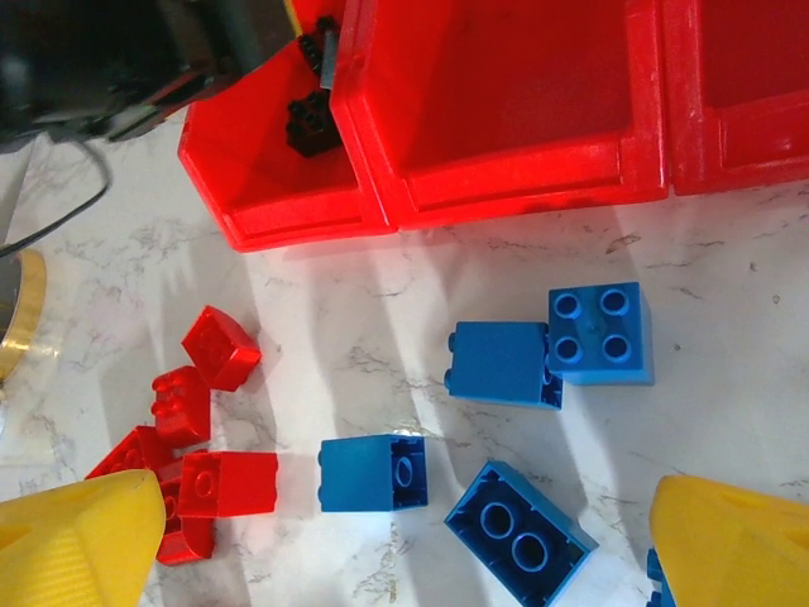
Question: Is the blue lego at 521,536 still farther away than 8 centimetres along the line the tool tip is pointing? True or false?
Answer: false

Question: Is the red lego at 223,353 still farther away than 10 centimetres along the line the tool tip is pointing? True or false?
Answer: true

Question: How far do you have to raise or lower the gripper, in its own frame, to point straight at the blue lego at 521,536? Roughly is fine. Answer in a sentence.
Answer: In the eye-in-hand camera, the up/down gap between the gripper's aim and the blue lego at 521,536 is 8 centimetres down.

